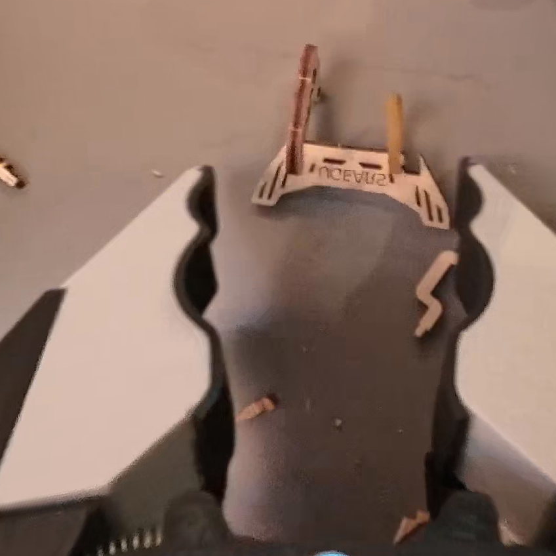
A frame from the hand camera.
How far away does the spot at pixel (555, 193) sit from the point where this was shot? A rough figure will do. Say it as you would aloud.
fourteen centimetres
The spot at pixel (157, 445) and the spot at pixel (418, 430): which one is nearer to the camera?
the spot at pixel (157, 445)
What's the z-distance of the spot at pixel (518, 383) from the camera? A rough figure will do. Say it as you would aloud.
seven centimetres
Would the spot at pixel (397, 250) be more than 10 centimetres from the camera in this shot? True or false?
true
Need depth of the spot at pixel (141, 315) from the camera. A rough figure will do. Say it as you would aloud.
nine centimetres
